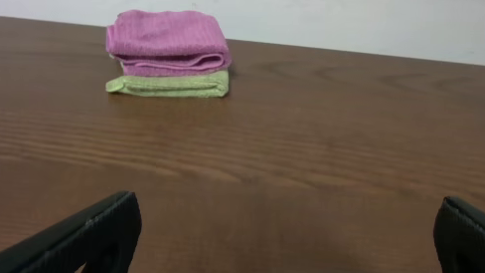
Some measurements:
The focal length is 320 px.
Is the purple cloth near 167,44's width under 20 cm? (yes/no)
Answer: Yes
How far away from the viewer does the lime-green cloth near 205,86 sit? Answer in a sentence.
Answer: I'd say 43.8 cm.
